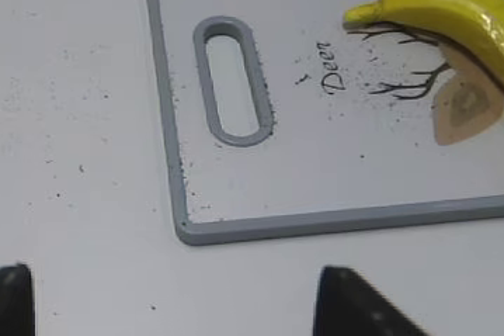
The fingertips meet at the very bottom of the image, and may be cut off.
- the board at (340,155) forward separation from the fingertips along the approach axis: 27.7 centimetres
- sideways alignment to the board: right by 10.2 centimetres
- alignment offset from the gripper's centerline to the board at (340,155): right by 10.2 centimetres / down by 8.1 centimetres
